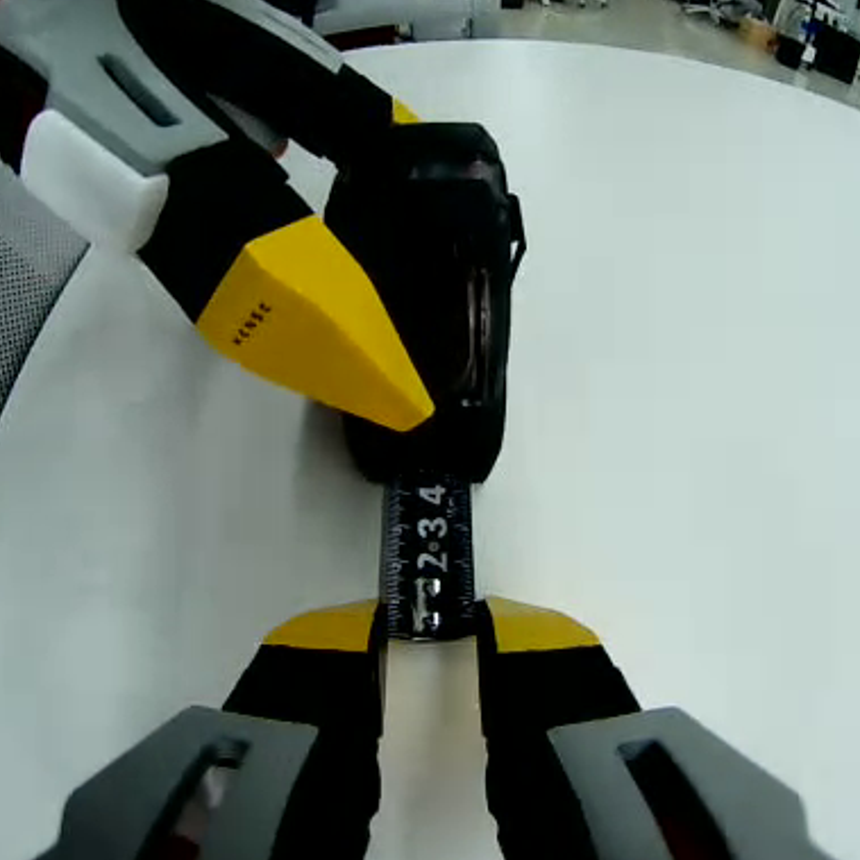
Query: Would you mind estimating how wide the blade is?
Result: 0.9 in
